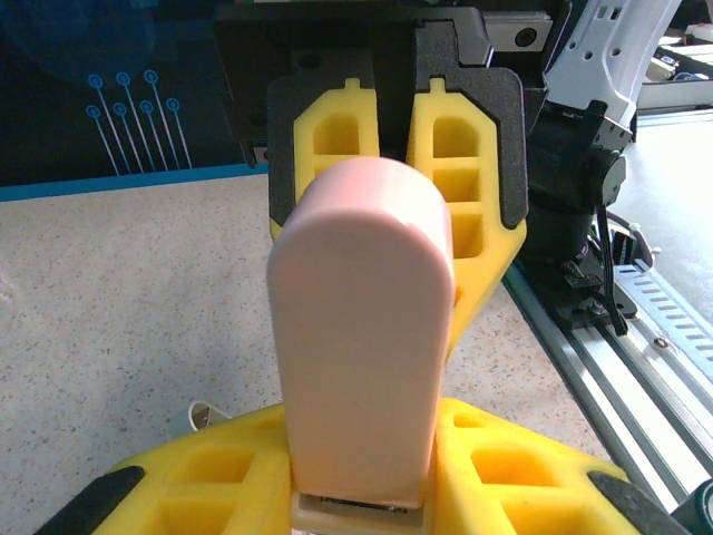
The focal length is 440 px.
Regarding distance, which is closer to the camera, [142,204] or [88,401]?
[88,401]

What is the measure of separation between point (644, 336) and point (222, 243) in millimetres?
416

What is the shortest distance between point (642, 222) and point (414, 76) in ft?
1.574

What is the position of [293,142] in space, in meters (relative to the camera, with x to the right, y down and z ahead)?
(-0.015, -0.029, 0.100)

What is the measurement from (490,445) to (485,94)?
79 millimetres

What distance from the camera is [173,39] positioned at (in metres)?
0.558

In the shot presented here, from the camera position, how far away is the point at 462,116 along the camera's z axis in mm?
103

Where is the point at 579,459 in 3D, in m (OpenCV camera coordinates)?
(0.034, 0.029, 0.066)

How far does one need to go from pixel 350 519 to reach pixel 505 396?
0.275 meters

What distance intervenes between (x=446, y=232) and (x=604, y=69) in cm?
34.3

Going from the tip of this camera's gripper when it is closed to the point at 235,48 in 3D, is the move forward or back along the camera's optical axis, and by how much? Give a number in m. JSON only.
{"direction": "forward", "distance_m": 0.021}

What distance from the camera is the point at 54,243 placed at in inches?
19.76

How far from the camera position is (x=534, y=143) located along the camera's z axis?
0.351 m

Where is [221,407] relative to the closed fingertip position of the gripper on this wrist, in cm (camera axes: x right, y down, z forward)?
(-10.0, 6.9, 22.3)

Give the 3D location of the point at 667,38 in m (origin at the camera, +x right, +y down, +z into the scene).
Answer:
(0.842, -0.617, 1.161)

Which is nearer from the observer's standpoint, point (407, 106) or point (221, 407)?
point (407, 106)

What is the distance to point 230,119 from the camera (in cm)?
13.8

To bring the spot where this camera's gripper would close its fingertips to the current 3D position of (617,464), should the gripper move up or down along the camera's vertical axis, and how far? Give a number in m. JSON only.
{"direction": "down", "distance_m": 0.089}

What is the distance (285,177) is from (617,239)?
17.37 inches

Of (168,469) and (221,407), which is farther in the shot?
(221,407)

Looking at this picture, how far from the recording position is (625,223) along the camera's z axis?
45.1cm

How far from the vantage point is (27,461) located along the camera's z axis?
0.289m

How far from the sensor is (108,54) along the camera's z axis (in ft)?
1.835

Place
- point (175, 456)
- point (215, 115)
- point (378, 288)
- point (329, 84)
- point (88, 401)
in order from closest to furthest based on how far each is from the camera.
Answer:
point (378, 288)
point (175, 456)
point (329, 84)
point (88, 401)
point (215, 115)

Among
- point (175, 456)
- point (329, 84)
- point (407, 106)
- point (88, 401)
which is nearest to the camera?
point (175, 456)

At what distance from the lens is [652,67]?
0.830 metres

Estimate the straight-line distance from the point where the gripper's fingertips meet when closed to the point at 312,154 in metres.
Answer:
0.061
